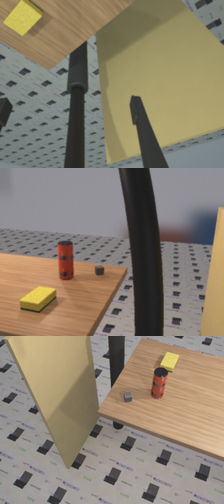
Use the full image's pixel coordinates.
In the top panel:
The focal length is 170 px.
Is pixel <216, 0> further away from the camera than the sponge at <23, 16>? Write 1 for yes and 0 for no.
1

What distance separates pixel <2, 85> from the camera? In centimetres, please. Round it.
193 cm

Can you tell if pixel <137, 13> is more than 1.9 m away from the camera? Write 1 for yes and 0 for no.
0

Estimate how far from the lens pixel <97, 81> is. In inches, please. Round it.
82 in

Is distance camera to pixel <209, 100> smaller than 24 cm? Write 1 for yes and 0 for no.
0

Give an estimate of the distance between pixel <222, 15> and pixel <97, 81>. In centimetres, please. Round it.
139 cm

